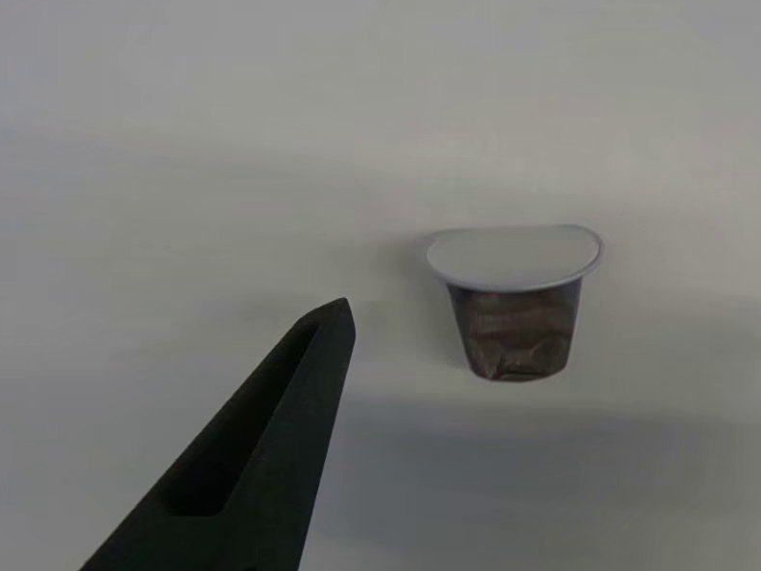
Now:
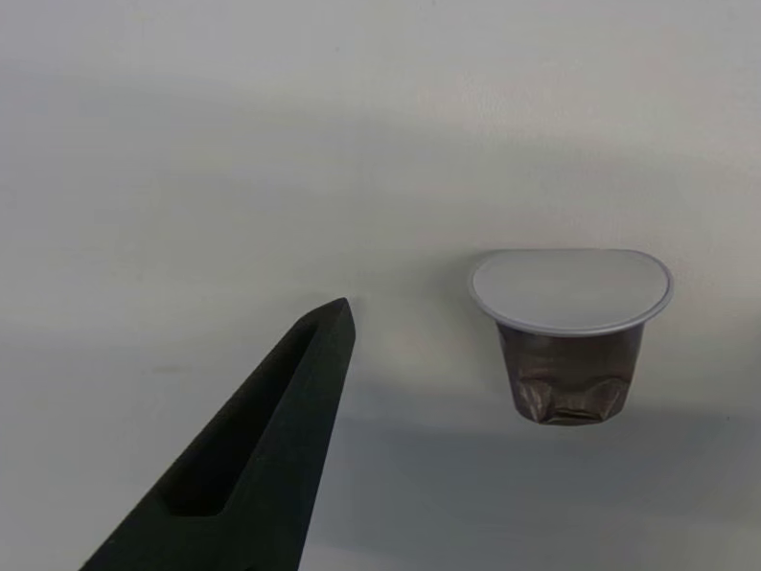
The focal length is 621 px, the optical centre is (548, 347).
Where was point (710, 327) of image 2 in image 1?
[645, 295]
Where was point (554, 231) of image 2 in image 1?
[500, 212]
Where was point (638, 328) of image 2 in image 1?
[575, 284]
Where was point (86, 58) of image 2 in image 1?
[62, 64]
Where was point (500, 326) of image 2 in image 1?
[450, 287]
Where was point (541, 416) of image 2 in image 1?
[493, 373]
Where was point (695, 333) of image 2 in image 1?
[632, 302]
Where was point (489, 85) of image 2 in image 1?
[436, 83]
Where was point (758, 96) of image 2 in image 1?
[676, 88]
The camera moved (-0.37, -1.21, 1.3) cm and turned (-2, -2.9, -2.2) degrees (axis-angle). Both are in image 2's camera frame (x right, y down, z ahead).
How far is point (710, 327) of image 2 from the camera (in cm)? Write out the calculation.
Match in image 1: (645, 295)
Lens distortion: small
With the camera's turn undone = (645, 295) rotated by (2, 2.9, 2.2) degrees = (680, 277)
Disparity in y = 277 − 327 = -50 px
Pixels from centre = 277 − 347 = -70 px
Depth = (focal length × move down − pixels from centre × move ahead) / disparity = (621 × (-1.21) − (-70) × 1.3) / (-50) = (-751.41 − (-91)) / (-50) = -660.41 / (-50) = 13.2 cm
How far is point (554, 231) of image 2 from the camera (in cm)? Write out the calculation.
Match in image 1: (500, 212)
Lens distortion: small
With the camera's turn undone = (500, 212) rotated by (2, 2.9, 2.2) degrees = (537, 188)
Disparity in y = 188 − 231 = -43 px
Pixels from centre = 188 − 347 = -159 px
Depth = (focal length × move down − pixels from centre × move ahead) / disparity = (621 × (-1.21) − (-159) × 1.3) / (-43) = (-751.41 − (-206.7)) / (-43) = -544.71 / (-43) = 12.7 cm
